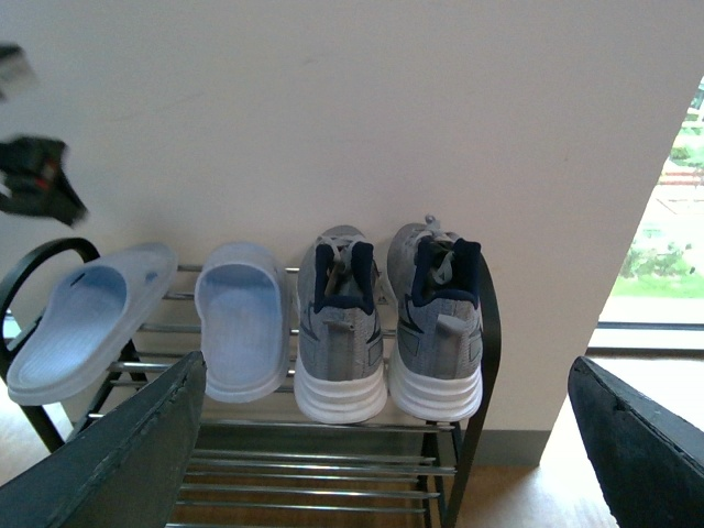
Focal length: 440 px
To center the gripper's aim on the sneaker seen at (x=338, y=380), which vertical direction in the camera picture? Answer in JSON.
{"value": "down"}

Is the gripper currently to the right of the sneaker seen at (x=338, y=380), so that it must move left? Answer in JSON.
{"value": true}

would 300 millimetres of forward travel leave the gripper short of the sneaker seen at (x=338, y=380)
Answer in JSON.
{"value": false}

